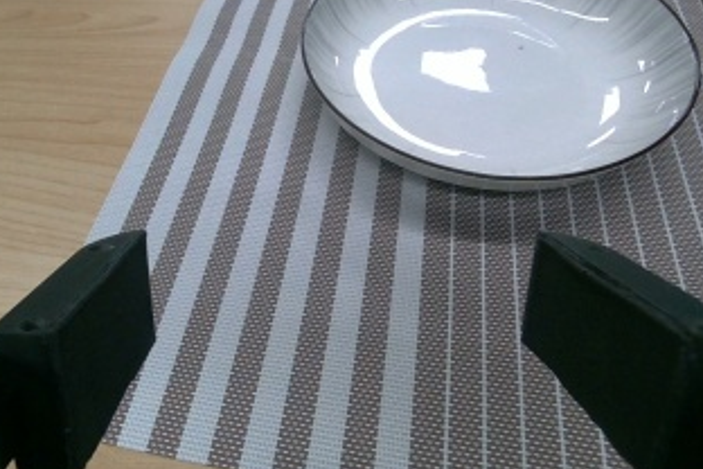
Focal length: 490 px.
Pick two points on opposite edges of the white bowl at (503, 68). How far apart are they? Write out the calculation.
Actual size ≈ 17.2 cm
Opposite edges: (309, 73), (699, 73)
Size in pixels = 699 - 309 = 390 px
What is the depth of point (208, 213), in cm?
22.9
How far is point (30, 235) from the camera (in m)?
0.229
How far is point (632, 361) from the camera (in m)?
0.068
